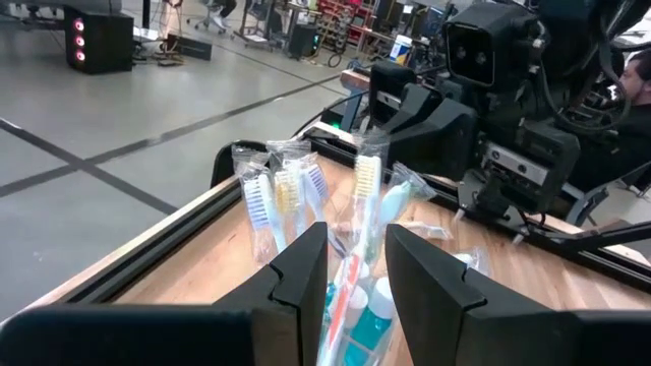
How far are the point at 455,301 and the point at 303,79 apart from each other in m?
4.90

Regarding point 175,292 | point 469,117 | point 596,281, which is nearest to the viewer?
point 469,117

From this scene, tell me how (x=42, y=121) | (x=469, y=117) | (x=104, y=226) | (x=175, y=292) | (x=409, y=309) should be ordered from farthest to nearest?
1. (x=42, y=121)
2. (x=104, y=226)
3. (x=175, y=292)
4. (x=469, y=117)
5. (x=409, y=309)

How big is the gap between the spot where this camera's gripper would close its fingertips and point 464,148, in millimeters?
158

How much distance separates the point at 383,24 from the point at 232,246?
4882 millimetres

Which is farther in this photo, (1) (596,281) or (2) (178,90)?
(2) (178,90)

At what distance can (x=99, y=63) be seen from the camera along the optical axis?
2836 millimetres

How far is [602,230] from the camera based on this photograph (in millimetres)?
558

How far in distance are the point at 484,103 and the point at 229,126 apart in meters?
2.71

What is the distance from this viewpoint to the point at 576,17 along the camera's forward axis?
228 millimetres

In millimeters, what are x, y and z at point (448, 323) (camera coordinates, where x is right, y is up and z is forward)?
(24, -27, 65)

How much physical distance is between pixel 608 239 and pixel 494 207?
7.06 inches

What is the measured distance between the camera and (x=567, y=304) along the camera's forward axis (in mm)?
457

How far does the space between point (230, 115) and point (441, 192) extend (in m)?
2.64

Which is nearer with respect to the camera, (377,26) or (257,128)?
(257,128)

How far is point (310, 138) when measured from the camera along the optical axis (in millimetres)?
652

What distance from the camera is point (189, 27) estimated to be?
4483 millimetres

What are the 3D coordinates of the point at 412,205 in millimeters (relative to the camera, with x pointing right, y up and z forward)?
(149, -35, 580)

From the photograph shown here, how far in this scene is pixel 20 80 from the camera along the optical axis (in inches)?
92.81

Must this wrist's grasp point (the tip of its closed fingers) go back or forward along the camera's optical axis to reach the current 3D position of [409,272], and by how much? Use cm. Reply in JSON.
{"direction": "back", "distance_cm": 2.6}

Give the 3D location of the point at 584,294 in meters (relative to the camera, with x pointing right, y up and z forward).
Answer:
(0.389, -0.164, 0.494)

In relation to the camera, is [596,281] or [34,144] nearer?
[596,281]

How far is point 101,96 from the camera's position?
8.315ft

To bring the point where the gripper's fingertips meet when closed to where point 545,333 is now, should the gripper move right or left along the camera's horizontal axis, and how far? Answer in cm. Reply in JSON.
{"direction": "right", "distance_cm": 1.7}

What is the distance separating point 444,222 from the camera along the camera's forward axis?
1.845 ft

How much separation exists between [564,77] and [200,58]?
4.52 m

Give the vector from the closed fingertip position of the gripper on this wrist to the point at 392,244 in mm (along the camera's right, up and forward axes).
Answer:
(9, 2, -13)
